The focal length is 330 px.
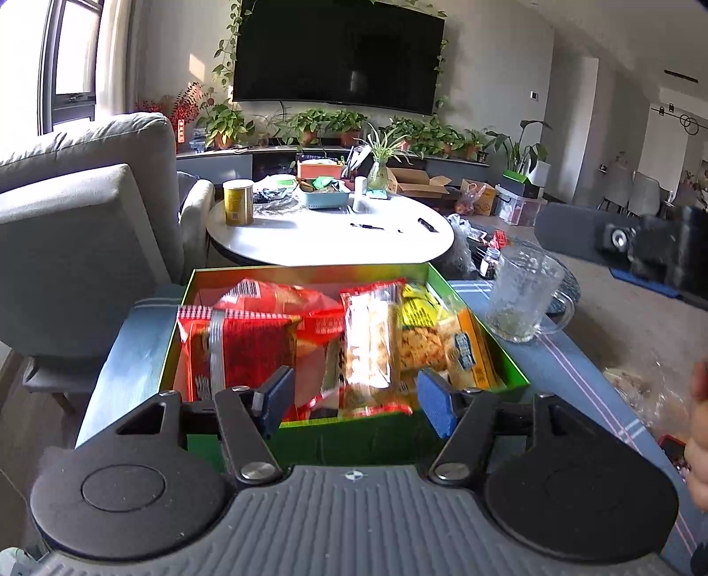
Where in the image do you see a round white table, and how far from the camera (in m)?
(332, 239), 0.834 m

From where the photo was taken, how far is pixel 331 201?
100.6 centimetres

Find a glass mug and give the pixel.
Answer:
[524, 292]

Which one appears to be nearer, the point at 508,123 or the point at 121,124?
the point at 121,124

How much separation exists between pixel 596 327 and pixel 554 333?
155.9 centimetres

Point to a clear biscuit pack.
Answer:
(369,341)

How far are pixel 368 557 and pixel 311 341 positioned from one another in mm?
232

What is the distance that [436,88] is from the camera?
2.325 m

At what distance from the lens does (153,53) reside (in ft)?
5.051

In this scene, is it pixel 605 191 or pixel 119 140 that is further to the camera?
pixel 605 191

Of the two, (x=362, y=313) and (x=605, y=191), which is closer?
(x=362, y=313)

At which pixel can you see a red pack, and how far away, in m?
[239, 346], 0.209 m

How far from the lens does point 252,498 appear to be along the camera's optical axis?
0.167ft

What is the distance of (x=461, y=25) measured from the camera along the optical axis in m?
2.015

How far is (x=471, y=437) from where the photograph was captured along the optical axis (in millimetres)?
72

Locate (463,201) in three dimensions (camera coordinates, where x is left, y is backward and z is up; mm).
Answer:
(-893, -2510, 773)

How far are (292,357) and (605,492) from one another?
201mm

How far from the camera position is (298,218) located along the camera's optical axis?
0.942 metres

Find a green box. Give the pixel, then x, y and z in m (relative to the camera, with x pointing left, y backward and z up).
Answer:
[354, 436], at (0.000, -0.202, -0.090)

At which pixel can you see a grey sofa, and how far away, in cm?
(79, 231), 32.1 cm

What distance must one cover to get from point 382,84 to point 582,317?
2.143m

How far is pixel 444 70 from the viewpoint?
224.6 centimetres

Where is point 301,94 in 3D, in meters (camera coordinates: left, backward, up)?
(0.380, -2.066, 1.464)
